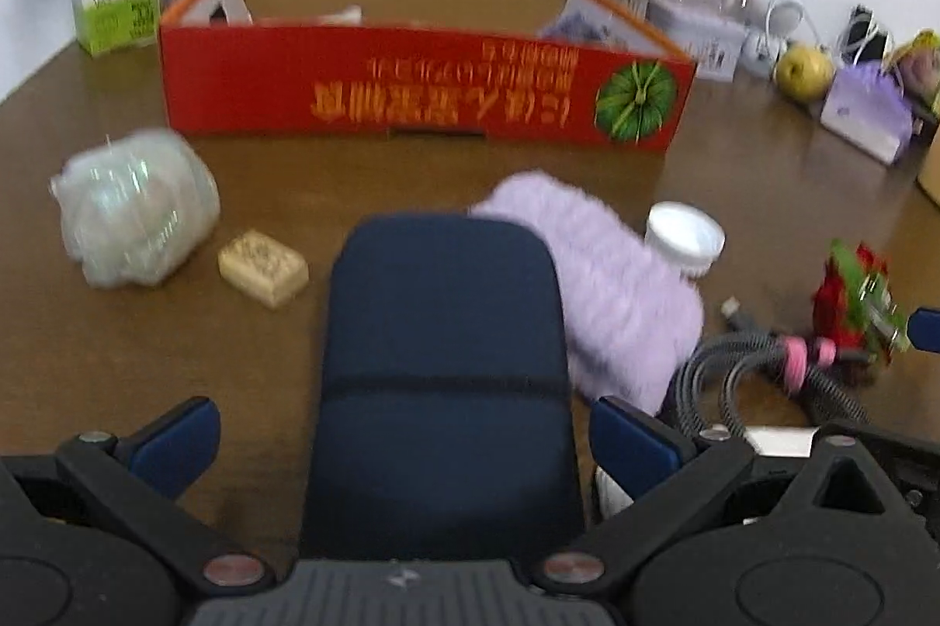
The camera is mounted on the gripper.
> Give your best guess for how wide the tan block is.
approximately 26mm
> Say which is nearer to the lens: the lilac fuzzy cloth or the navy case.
the navy case
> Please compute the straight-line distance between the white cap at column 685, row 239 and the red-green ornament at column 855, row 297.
approximately 89mm
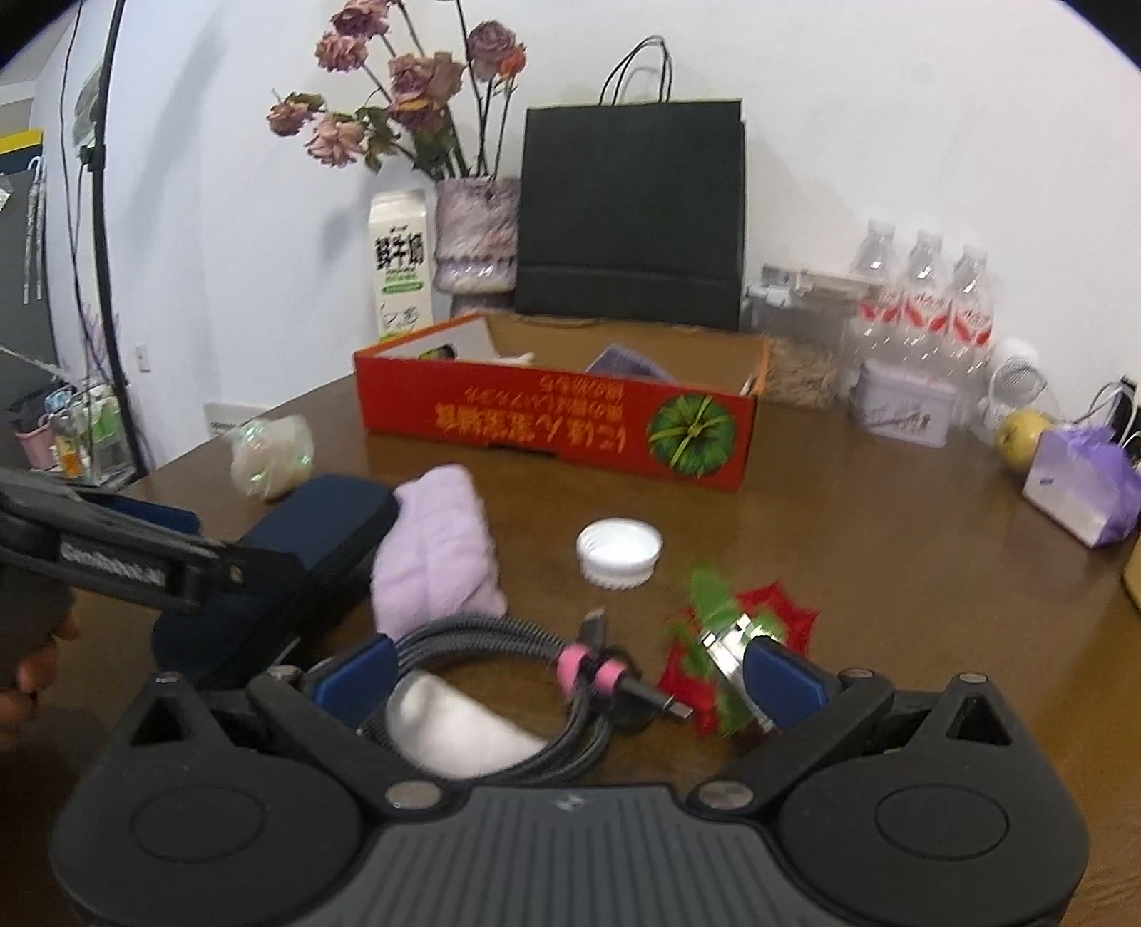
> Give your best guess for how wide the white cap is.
approximately 41mm
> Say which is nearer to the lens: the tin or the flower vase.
the tin
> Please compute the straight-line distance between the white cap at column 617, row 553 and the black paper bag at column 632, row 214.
approximately 407mm
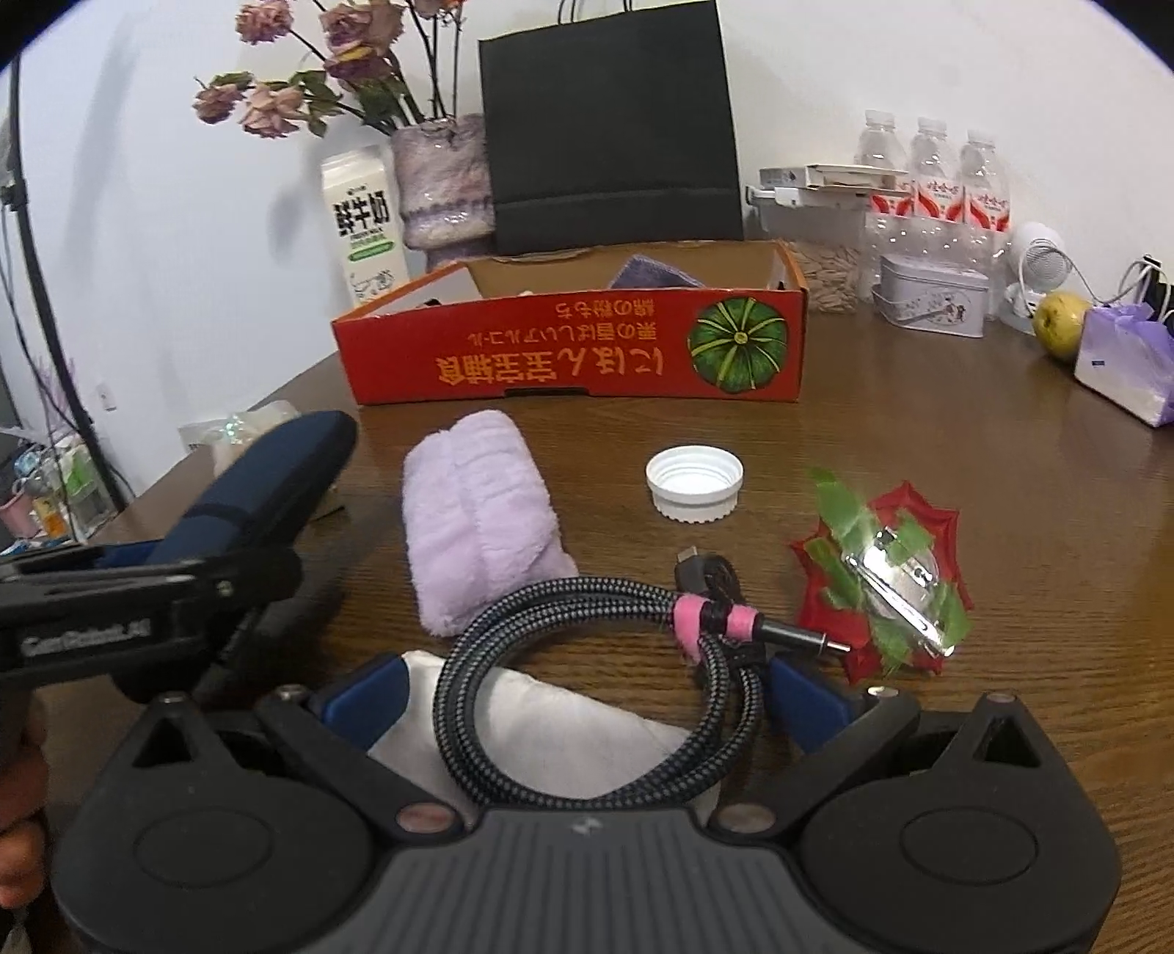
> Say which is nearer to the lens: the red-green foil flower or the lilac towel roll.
the red-green foil flower
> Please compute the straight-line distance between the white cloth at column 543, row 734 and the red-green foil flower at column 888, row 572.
approximately 107mm
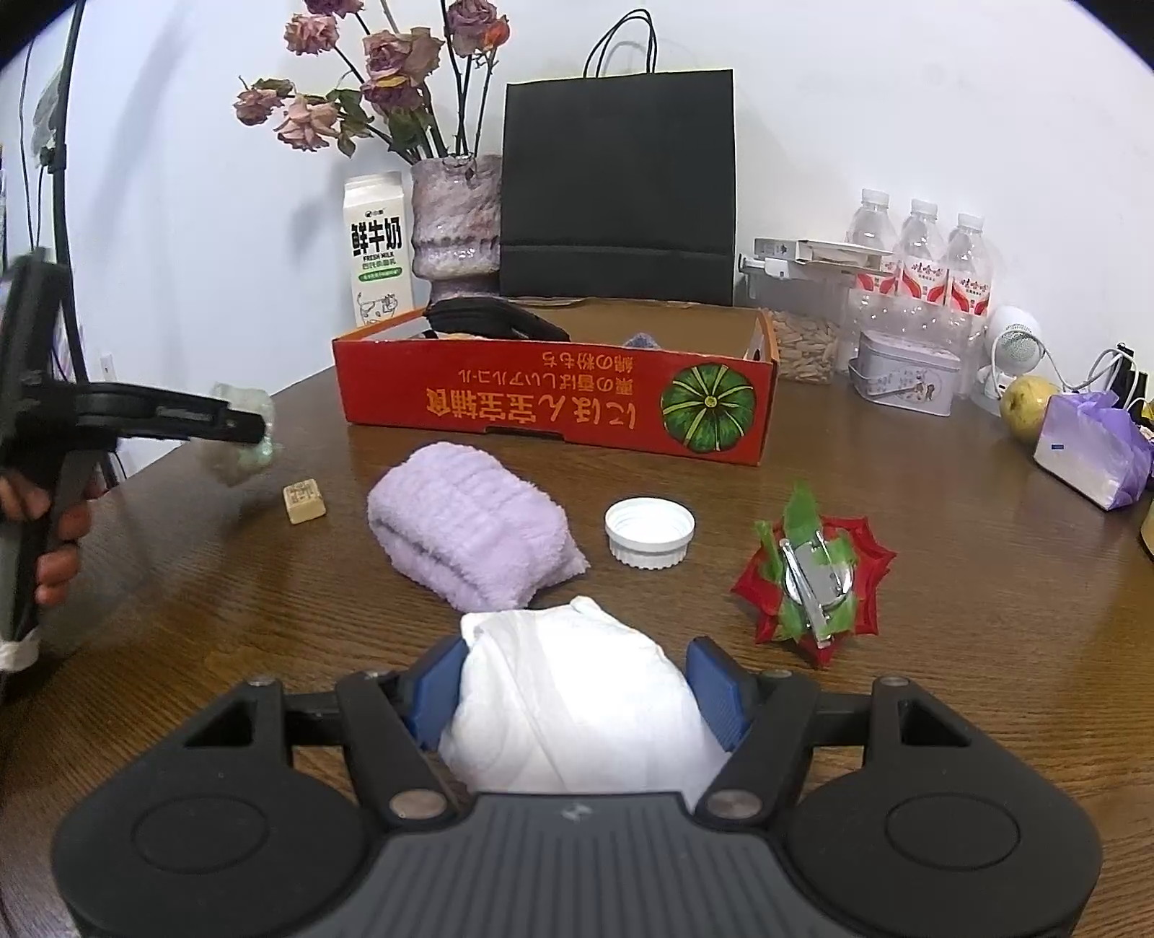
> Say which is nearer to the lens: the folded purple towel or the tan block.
the folded purple towel
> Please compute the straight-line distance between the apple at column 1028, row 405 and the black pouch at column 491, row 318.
approximately 495mm
